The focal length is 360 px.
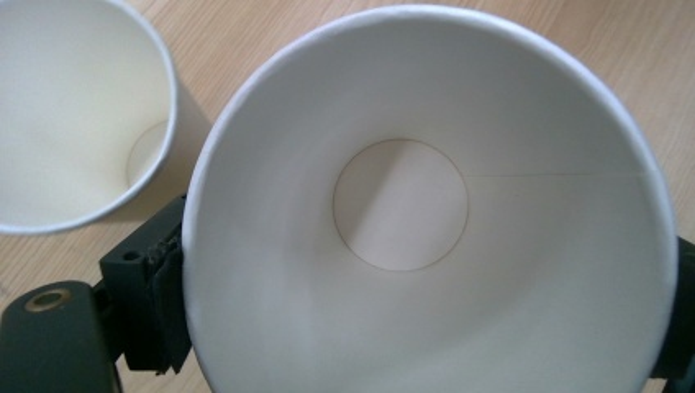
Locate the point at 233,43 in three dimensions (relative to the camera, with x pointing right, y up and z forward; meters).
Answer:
(-0.064, 0.086, 0.200)

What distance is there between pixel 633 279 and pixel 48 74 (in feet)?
0.595

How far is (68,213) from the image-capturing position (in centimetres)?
12.6

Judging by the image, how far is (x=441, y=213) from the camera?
0.149 m

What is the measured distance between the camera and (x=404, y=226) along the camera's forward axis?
153 millimetres

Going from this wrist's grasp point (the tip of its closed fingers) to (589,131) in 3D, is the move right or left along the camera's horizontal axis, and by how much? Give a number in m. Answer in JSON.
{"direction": "right", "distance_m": 0.037}

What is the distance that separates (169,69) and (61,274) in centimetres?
14.5

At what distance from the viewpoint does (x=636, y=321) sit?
0.215ft

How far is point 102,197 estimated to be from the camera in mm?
157

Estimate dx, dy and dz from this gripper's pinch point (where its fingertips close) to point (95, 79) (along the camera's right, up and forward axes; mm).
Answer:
(-108, 48, 26)

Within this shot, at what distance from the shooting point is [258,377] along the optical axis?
7.6cm

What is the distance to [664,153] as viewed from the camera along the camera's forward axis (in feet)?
0.642

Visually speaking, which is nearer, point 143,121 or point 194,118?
point 194,118

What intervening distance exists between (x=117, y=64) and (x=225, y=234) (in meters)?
0.103

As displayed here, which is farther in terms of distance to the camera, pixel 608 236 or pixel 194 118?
pixel 194 118

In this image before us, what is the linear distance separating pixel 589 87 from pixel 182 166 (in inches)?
4.38

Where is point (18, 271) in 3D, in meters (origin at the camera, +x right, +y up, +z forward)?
(-0.167, -0.038, 0.180)

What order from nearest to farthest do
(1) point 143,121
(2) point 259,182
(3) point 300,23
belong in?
(2) point 259,182 < (1) point 143,121 < (3) point 300,23

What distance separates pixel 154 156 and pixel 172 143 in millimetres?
103

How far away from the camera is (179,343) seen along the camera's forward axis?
0.225 ft

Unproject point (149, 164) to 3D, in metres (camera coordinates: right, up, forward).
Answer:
(-0.105, 0.017, 0.189)

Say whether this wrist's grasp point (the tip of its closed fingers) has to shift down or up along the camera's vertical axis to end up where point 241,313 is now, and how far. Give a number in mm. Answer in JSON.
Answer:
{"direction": "down", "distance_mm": 25}

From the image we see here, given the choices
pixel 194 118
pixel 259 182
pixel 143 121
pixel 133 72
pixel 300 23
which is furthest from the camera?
pixel 300 23

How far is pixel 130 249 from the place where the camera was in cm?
6.4

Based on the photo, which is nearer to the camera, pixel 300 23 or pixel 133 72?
pixel 133 72

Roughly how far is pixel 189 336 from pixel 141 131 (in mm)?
154

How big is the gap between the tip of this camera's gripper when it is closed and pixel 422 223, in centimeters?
4.6
